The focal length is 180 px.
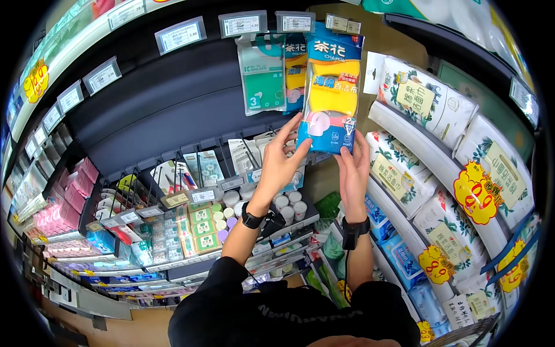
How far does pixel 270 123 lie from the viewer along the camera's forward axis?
25.64 inches

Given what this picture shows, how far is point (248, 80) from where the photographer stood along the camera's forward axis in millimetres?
484

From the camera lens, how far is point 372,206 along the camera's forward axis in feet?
1.529

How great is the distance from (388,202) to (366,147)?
0.469ft

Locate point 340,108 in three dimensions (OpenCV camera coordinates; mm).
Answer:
(137, -134, 338)

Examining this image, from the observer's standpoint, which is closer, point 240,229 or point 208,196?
point 240,229

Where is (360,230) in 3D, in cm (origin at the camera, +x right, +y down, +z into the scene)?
(19.2, 12.8, 34.9)

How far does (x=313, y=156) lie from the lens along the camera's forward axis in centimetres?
53.2

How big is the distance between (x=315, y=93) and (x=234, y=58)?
0.916 feet

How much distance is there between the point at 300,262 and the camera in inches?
58.44

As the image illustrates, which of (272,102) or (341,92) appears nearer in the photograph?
(341,92)

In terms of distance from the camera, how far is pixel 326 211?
3.827 ft

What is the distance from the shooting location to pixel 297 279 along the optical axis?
1.452 m

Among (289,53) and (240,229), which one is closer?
(240,229)

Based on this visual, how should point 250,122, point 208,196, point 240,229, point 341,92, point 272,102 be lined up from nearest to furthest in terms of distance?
point 341,92
point 240,229
point 208,196
point 272,102
point 250,122

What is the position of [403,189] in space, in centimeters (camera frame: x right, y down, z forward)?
(27.7, 3.6, 30.8)

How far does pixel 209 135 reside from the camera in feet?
1.928

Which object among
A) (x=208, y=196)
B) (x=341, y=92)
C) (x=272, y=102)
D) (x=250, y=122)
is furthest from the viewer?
(x=250, y=122)

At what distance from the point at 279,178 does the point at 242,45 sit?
1.274ft

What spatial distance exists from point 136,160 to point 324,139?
2.117ft

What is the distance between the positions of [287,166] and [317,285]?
126.7 cm

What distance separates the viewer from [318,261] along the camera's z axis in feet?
3.831

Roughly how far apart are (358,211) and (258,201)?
218mm
